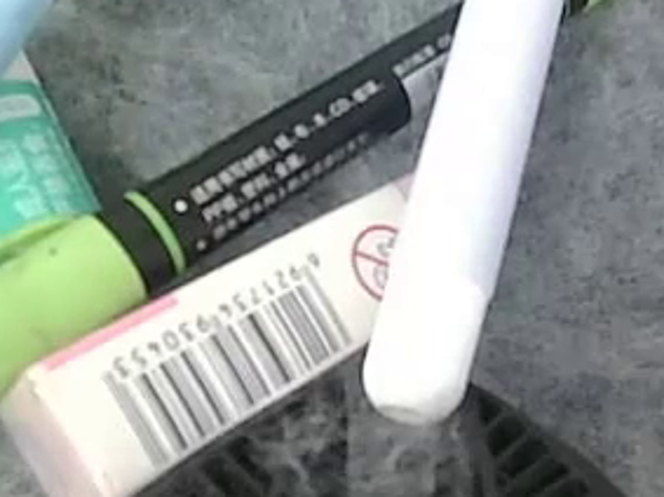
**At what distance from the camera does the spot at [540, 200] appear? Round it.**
roughly 15 cm

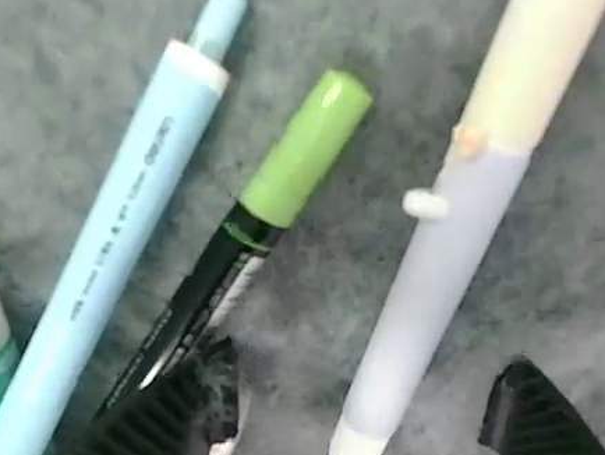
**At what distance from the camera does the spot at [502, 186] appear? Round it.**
roughly 10 cm

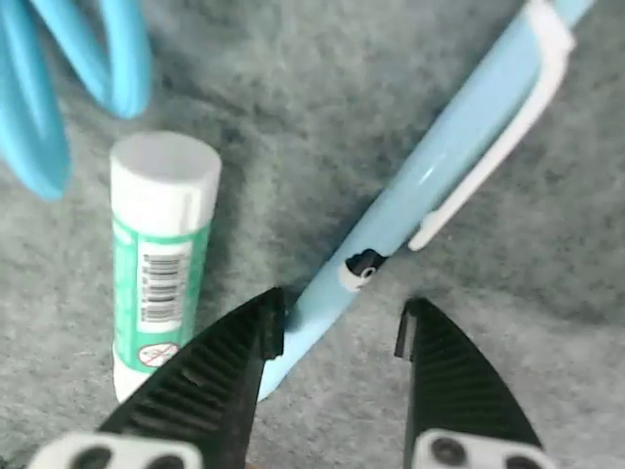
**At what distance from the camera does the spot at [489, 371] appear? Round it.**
roughly 10 cm

